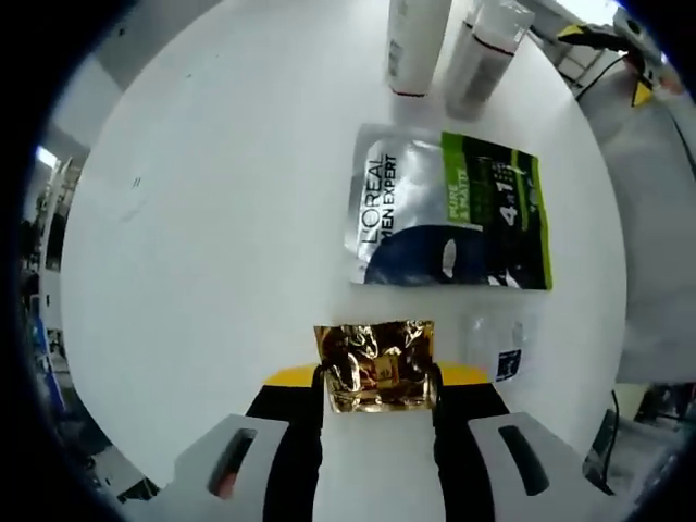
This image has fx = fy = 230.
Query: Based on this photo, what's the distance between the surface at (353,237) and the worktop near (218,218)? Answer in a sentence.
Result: In the real scene, the surface at (353,237) and the worktop near (218,218) are separated by 10.9 centimetres, point to point.
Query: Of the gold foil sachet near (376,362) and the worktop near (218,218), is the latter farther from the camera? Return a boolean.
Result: true
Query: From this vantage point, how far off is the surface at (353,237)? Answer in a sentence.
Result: Looking through the camera, the surface at (353,237) is about 14.4 centimetres away.
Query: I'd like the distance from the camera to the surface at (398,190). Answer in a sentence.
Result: Along the camera's viewing axis, the surface at (398,190) is 14.6 centimetres out.
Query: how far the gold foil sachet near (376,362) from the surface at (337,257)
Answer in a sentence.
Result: A straight line from the gold foil sachet near (376,362) to the surface at (337,257) would be 6.8 centimetres long.
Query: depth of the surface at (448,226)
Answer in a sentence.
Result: The distance between the camera and the surface at (448,226) comes out to 14.2 centimetres.
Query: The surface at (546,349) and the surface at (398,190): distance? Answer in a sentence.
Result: The surface at (398,190) lies at a distance from the surface at (546,349) of about 17.0 centimetres.
